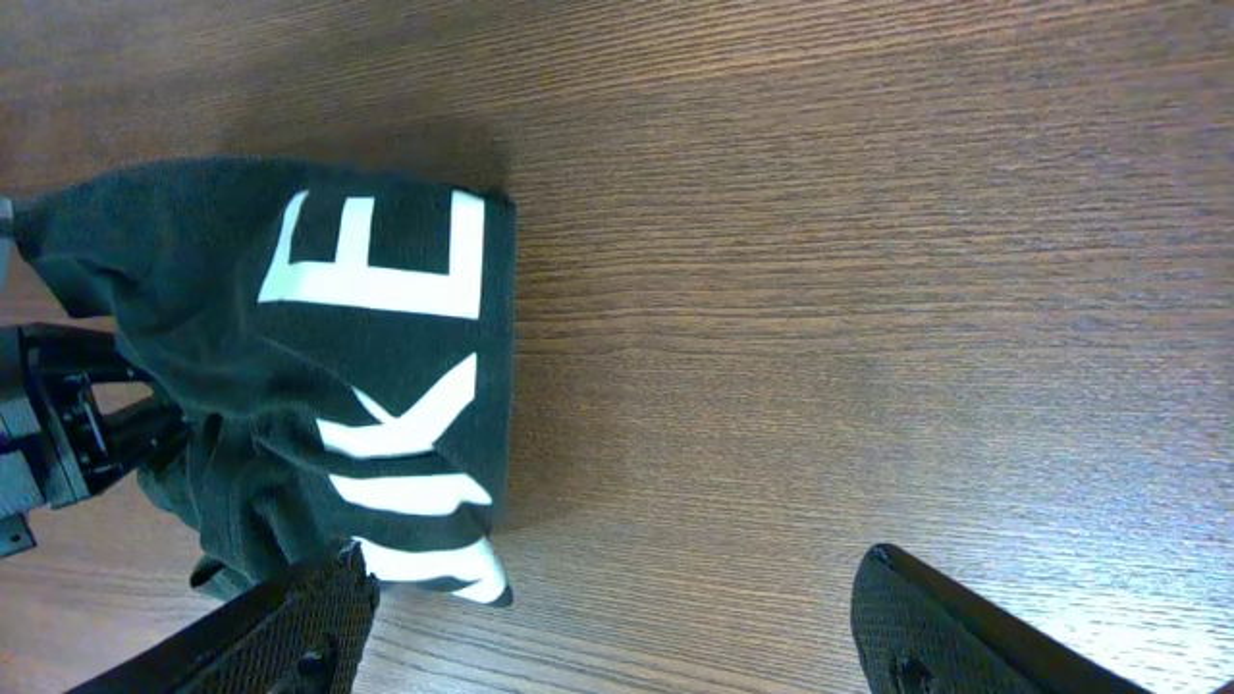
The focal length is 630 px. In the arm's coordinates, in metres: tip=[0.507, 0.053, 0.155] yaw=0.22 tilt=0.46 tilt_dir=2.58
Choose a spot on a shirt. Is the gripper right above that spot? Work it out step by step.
Shirt: at (328, 347)
Spot straight below the gripper: (748, 391)
Gap right in the picture ≈ -0.136 m
Gap up in the picture ≈ 0.019 m
Picture right, in the arm's axes = (cos(yaw), sin(yaw)) = (cos(0.22), sin(0.22)) = (0.976, 0.218)
Picture up, in the arm's axes = (-sin(yaw), cos(yaw)) = (-0.218, 0.976)
Move = gap right · picture right + gap up · picture up = -0.136 · (0.976, 0.218) + 0.019 · (-0.218, 0.976) = (-0.137, -0.011) m
Goal = tip + move = (0.507, 0.053) + (-0.137, -0.011) = (0.370, 0.042) m
Distance to move = √((-0.137)² + (-0.011)²) = 0.137 m
Lined up (within 0.02 m)? 0.137 ≥ 0.02, so no
